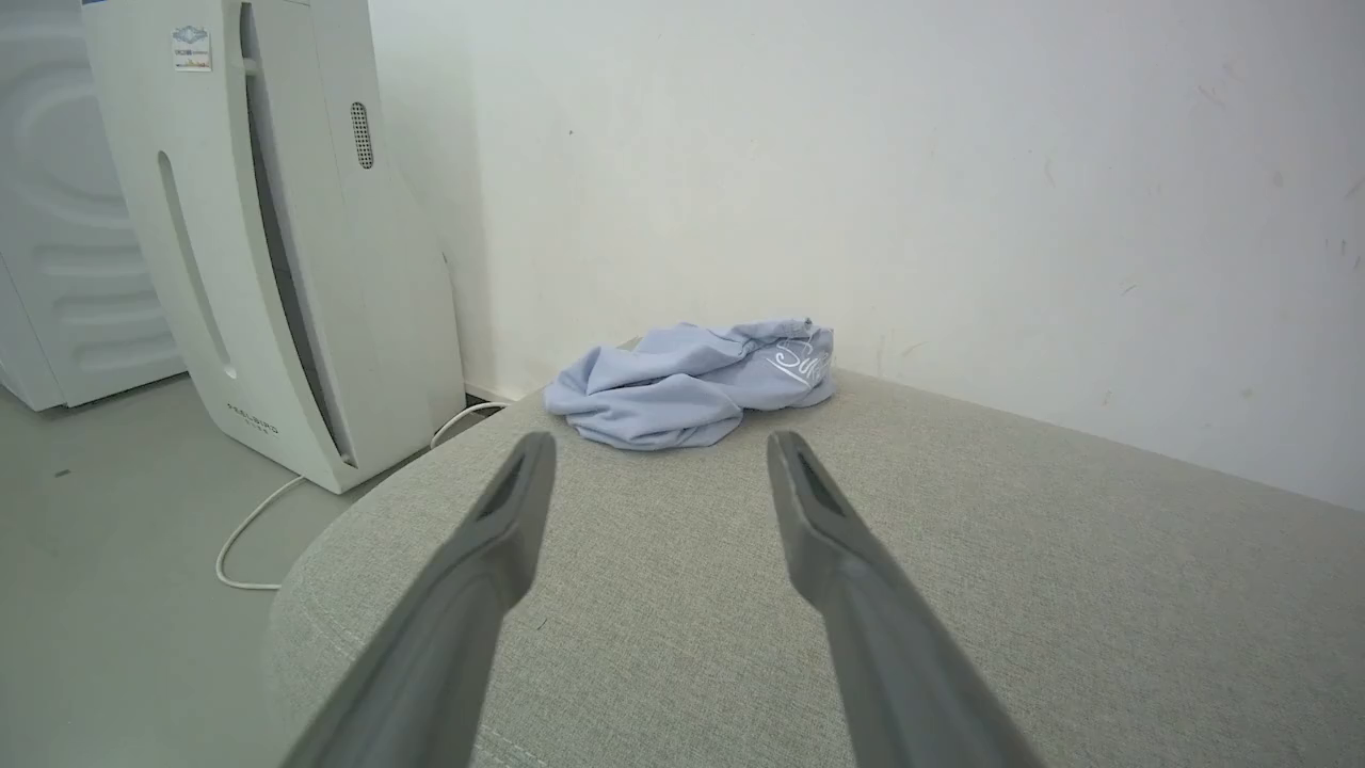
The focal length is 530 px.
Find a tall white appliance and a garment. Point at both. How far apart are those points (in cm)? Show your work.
Tall white appliance: at (301, 278), depth ≈ 72.5 cm
Garment: at (656, 396), depth ≈ 38.6 cm
Difference across the image ≈ 52.9 cm
Depth difference = 72.5 - 38.6 = 33.9 cm
Total distance = √(difference across the image² + depth difference²) = √(52.9² + 33.9²) = 62.8 cm
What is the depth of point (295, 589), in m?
0.319
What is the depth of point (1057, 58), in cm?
52.7
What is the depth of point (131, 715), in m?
0.545
